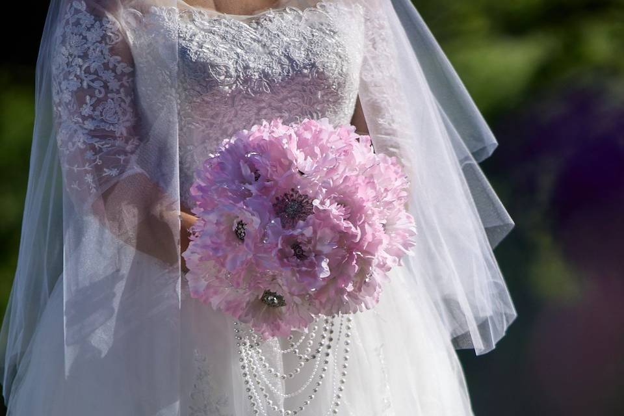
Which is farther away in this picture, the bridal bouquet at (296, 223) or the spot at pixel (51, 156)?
The spot at pixel (51, 156)
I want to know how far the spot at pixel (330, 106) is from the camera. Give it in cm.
156.3 cm
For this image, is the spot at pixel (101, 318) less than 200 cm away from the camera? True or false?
True
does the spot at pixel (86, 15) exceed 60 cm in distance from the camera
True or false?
True
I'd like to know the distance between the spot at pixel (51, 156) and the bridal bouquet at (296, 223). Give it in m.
0.427 m
